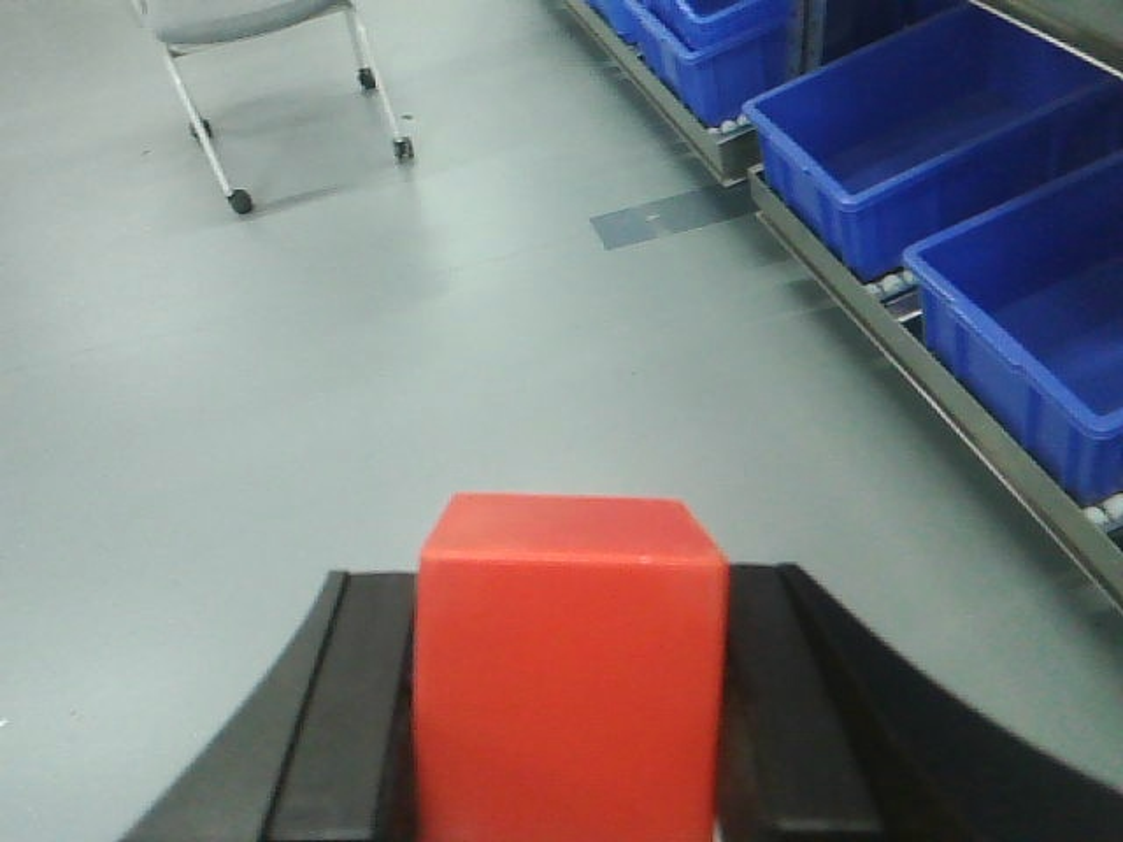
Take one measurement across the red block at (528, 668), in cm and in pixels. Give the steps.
True size: about 3.5 cm
Edges: (414, 668), (722, 668)
Size in the image = 722 - 414 = 308 px
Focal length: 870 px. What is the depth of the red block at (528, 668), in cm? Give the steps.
Depth = focal length * true size / size in the image = 870 * 3.5 / 308 = 9.9 cm
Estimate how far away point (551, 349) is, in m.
1.621
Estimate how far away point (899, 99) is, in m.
1.489
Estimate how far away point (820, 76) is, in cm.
142.3
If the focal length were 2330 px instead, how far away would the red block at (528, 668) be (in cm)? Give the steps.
Depth = focal length * true size / size in the image = 2330 * 3.5 / 308 = 26.5 cm
